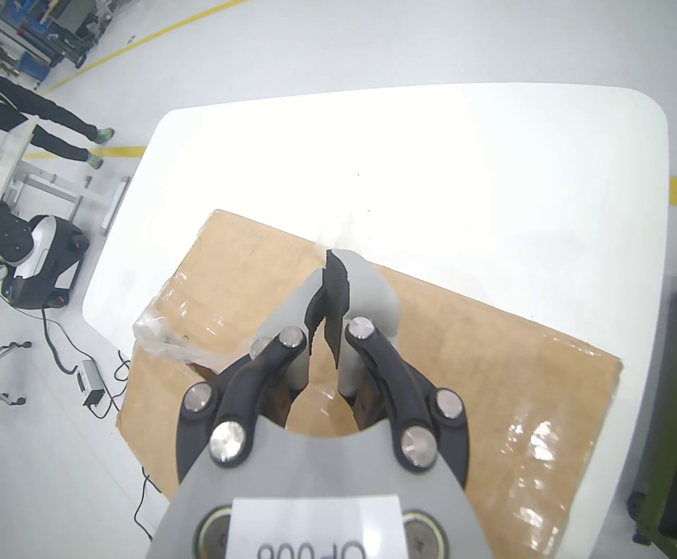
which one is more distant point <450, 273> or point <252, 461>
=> point <450, 273>
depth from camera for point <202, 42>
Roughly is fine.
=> approximately 1.9 metres
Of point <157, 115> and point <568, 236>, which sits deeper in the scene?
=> point <157, 115>
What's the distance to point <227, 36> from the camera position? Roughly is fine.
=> approximately 1.8 metres
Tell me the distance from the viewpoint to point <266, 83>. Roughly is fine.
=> approximately 1.5 metres
